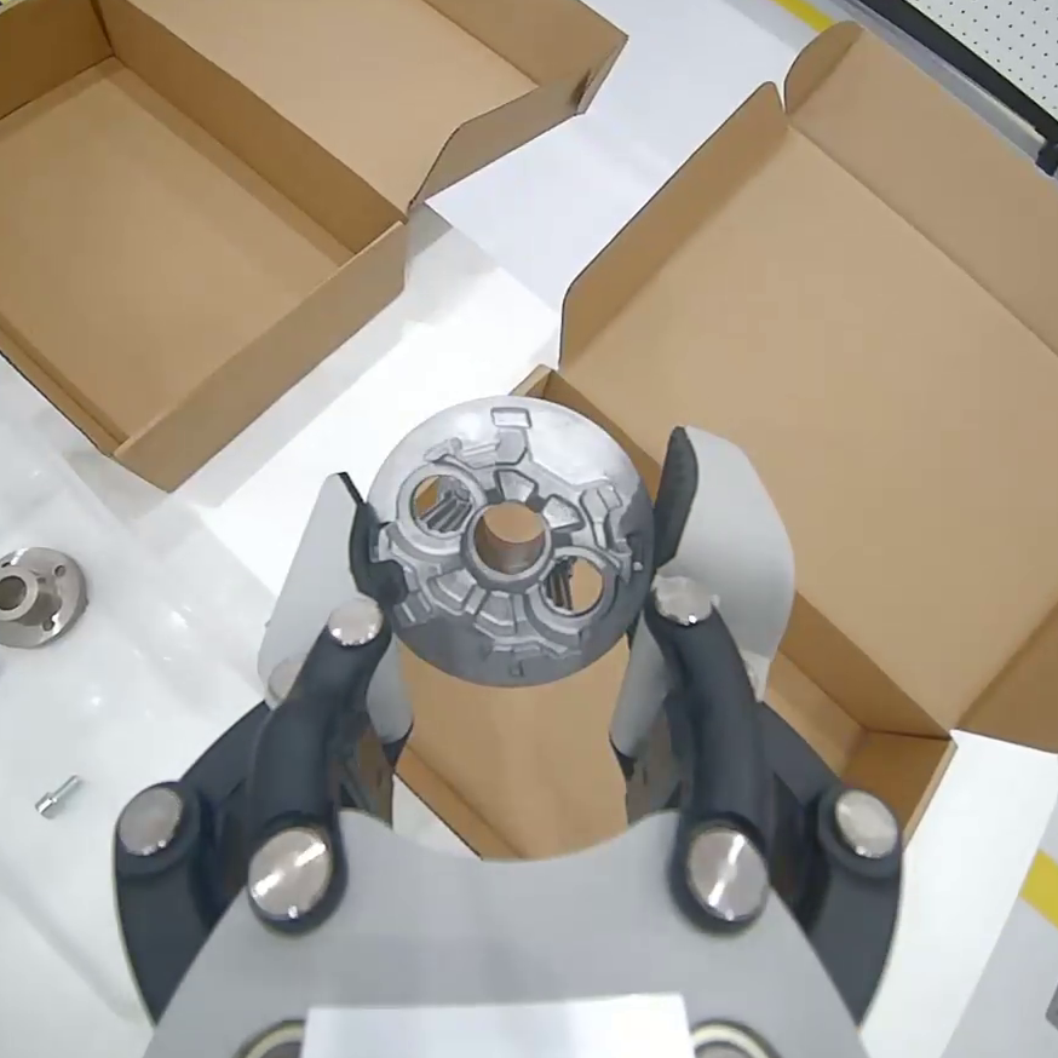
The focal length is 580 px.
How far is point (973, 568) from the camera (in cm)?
31.6
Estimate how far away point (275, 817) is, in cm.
6.2
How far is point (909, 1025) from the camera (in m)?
0.32
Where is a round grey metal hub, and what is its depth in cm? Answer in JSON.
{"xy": [501, 482], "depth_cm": 11.1}
